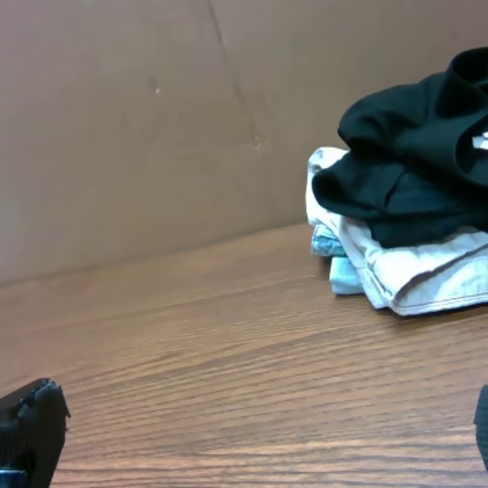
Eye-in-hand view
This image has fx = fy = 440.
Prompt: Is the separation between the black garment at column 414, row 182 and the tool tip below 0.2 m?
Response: no

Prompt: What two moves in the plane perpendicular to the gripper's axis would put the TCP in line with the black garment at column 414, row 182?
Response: 0.118 m to the right, 0.035 m down

